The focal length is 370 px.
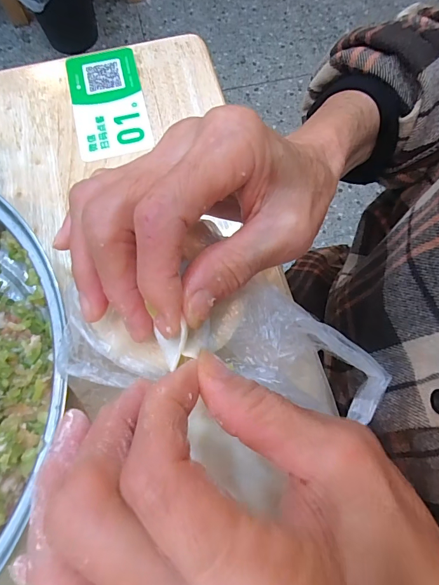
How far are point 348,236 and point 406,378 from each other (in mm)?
264

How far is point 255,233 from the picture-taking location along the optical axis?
0.15 meters

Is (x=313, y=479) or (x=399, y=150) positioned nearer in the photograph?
(x=313, y=479)

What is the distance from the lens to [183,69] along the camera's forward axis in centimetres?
31.1

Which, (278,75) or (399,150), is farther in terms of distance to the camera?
(278,75)

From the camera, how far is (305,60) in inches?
49.49

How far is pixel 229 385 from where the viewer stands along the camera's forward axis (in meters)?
0.13

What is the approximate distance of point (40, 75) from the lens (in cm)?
30.2

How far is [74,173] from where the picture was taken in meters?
0.28

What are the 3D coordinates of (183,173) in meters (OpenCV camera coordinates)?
(-0.013, -0.042, 0.127)

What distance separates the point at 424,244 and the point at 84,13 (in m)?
1.50

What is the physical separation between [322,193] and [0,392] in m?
0.21

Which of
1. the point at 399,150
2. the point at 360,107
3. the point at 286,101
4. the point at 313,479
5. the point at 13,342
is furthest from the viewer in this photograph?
the point at 286,101

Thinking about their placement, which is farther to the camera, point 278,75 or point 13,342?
point 278,75

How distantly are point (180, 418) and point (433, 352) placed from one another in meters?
0.20

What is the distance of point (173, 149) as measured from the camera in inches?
5.72

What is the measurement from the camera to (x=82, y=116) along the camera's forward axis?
29.4 centimetres

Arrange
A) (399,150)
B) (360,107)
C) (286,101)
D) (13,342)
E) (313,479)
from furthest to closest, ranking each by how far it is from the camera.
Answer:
1. (286,101)
2. (399,150)
3. (360,107)
4. (13,342)
5. (313,479)

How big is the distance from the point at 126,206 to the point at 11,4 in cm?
157.7

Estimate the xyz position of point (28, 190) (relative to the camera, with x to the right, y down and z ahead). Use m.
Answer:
(-0.150, -0.080, 0.278)

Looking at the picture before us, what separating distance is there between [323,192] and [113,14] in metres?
1.54

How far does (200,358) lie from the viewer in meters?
0.14

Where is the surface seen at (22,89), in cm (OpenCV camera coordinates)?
(-17.1, -17.5, 30.0)
